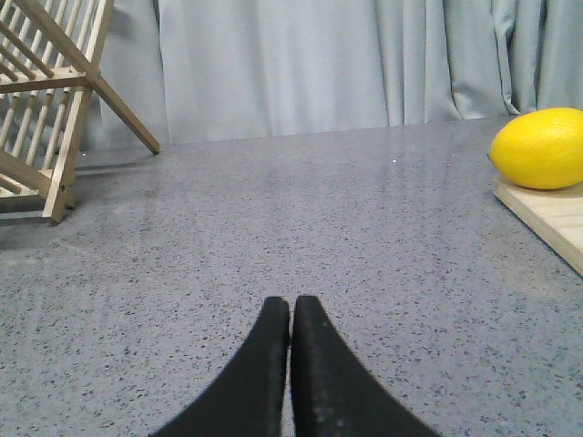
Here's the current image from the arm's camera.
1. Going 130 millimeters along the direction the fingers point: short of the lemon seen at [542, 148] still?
yes
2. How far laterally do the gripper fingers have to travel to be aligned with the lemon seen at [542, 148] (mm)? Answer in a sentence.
The sideways correction needed to align the end effector with the lemon seen at [542, 148] is 198 millimeters right.
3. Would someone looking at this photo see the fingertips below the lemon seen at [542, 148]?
Yes.
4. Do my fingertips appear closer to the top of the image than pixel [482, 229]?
No.
